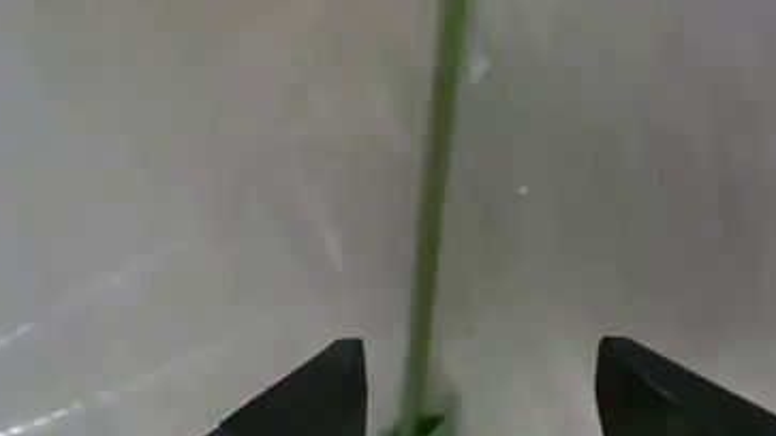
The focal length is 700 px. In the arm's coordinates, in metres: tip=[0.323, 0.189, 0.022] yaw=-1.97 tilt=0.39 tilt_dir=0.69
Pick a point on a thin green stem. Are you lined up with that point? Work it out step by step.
Thin green stem: pixel (432, 227)
Going straight down, the gripper lands at: (513, 334)
Gap right in the picture ≈ -0.015 m
Gap up in the picture ≈ 0.020 m
Picture right, in the arm's axes = (cos(yaw), sin(yaw)) = (cos(-1.97), sin(-1.97)) = (-0.389, -0.921)
Picture up, in the arm's axes = (-sin(yaw), cos(yaw)) = (0.921, -0.389)
Move = gap right · picture right + gap up · picture up = -0.015 · (-0.389, -0.921) + 0.020 · (0.921, -0.389) = (0.024, 0.006) m
Goal = tip + move = (0.323, 0.189) + (0.024, 0.006) = (0.347, 0.195) m
Length of the move = √(0.024² + 0.006²) = 0.025 m
Lined up (within 0.02 m)? 0.025 ≥ 0.02, so no
